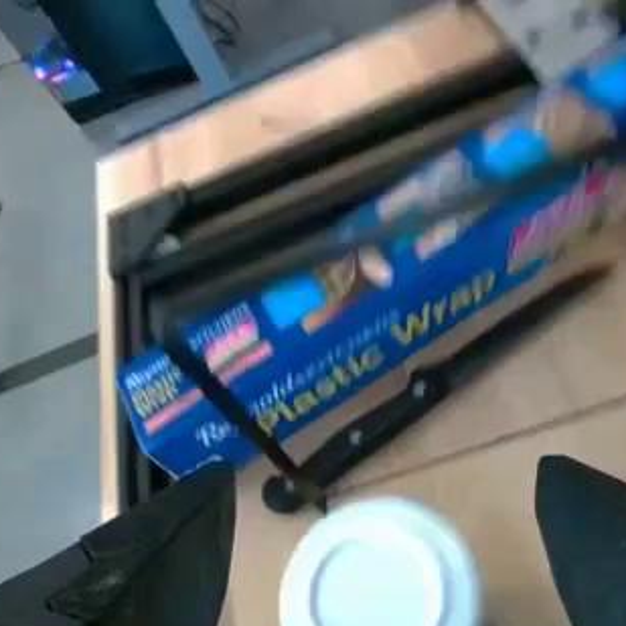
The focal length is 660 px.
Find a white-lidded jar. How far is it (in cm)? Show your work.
Pixel: (381, 576)
Edges: (280, 606), (479, 606)
Apparent size = 479 - 280 = 199 px
Physical size ≈ 4.3 cm
Distance from the camera = focal length × physical size / apparent size = 660 × 4.3 / 199 = 14.3 cm
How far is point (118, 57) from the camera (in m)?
2.004
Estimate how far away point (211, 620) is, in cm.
8.5
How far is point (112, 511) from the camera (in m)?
0.350
